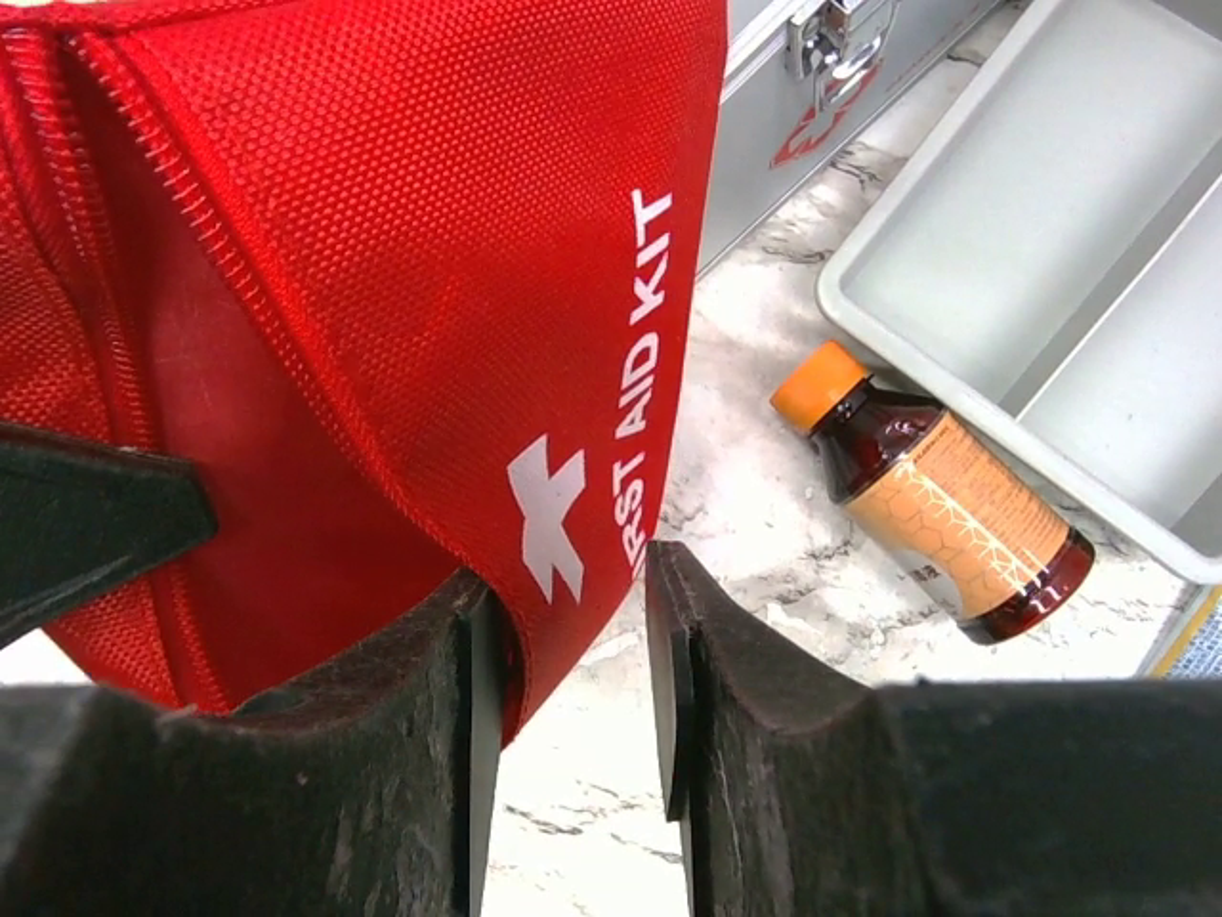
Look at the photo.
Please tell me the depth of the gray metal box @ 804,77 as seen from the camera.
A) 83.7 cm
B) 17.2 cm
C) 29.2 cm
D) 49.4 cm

B) 17.2 cm

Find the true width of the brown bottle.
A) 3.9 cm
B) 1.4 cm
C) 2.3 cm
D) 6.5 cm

A) 3.9 cm

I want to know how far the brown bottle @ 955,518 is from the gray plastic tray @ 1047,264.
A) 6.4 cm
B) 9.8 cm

B) 9.8 cm

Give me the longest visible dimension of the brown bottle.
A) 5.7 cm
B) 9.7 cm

B) 9.7 cm

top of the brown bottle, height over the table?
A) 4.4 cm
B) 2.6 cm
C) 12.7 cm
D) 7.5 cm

A) 4.4 cm

